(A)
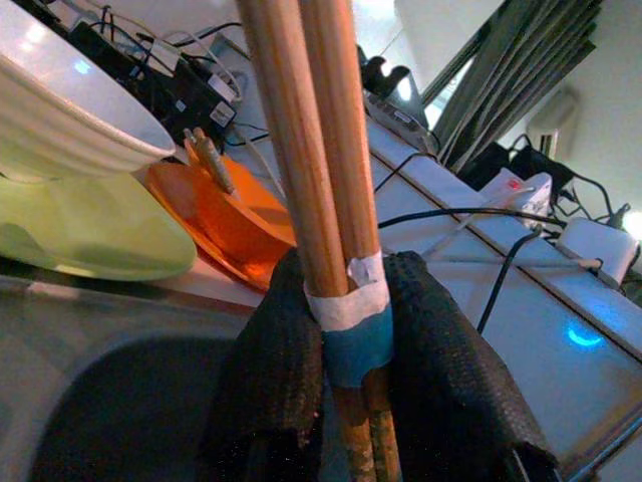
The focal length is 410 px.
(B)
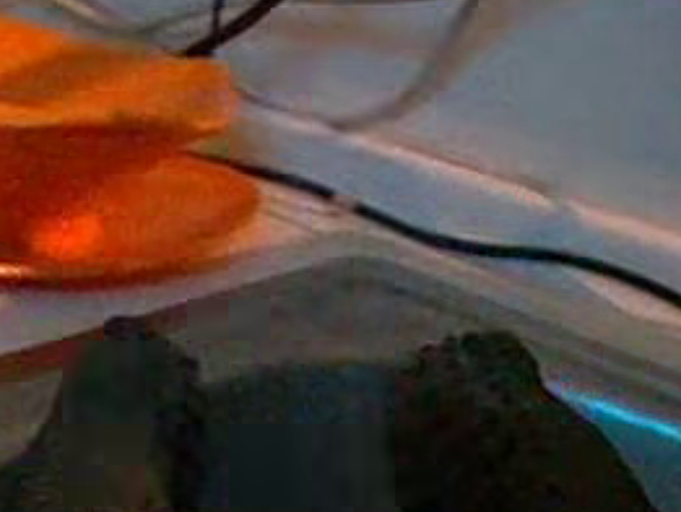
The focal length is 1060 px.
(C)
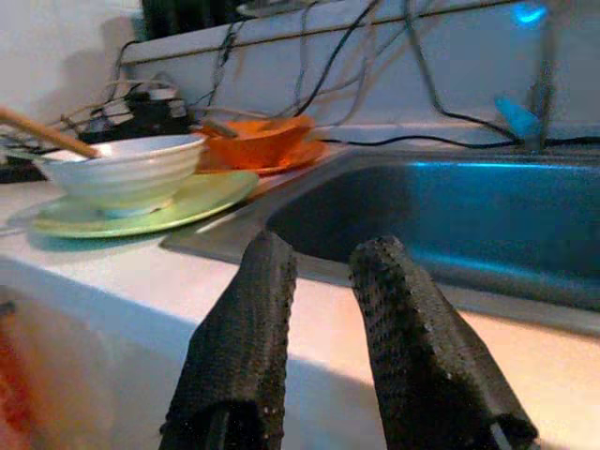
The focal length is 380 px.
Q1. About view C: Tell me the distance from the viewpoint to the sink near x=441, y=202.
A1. About 555 mm.

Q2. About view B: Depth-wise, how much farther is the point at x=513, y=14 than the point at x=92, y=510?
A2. About 403 mm.

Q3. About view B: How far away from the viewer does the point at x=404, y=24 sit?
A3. About 495 mm.

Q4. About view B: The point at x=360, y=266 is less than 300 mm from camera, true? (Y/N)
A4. N.

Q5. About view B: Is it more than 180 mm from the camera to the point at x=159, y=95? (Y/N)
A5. Y.

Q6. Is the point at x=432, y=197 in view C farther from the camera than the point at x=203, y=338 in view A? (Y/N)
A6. Y.

